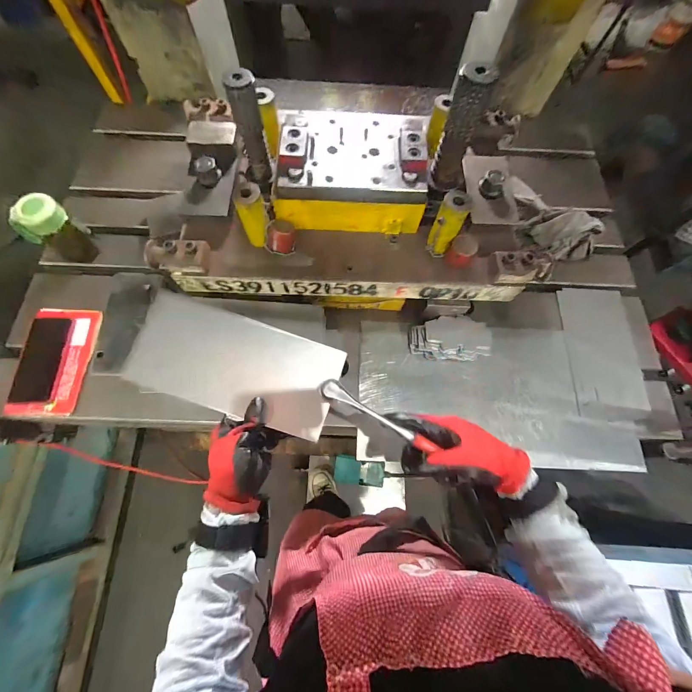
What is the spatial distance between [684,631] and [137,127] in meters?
2.412

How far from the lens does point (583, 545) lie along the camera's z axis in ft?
1.096

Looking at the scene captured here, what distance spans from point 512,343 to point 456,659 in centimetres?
52.5

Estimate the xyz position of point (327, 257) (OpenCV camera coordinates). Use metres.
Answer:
(-0.030, -0.146, 0.524)

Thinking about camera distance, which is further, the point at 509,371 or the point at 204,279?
the point at 509,371

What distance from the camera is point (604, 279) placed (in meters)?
0.781

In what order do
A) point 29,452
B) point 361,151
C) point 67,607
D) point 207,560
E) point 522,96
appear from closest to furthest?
point 207,560
point 361,151
point 522,96
point 29,452
point 67,607

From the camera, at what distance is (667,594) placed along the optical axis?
1.068 m

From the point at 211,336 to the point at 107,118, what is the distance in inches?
42.51

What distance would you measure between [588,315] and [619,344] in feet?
0.276

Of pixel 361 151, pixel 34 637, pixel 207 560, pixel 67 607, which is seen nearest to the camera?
pixel 207 560

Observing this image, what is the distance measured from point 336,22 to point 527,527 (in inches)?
94.84

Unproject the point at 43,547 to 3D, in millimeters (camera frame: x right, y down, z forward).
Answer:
(-985, 656, 1035)

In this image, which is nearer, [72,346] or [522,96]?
[72,346]

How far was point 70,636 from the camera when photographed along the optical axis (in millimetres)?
1127

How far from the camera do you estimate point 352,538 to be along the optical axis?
1.495ft

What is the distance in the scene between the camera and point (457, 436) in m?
0.371

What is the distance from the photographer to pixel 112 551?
1272mm

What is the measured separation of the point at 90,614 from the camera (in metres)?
1.182

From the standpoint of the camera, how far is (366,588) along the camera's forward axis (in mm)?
245

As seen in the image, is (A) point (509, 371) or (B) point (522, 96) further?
(B) point (522, 96)

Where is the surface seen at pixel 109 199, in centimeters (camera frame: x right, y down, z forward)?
(-55.2, -34.1, 74.2)

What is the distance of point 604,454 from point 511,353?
0.756 feet
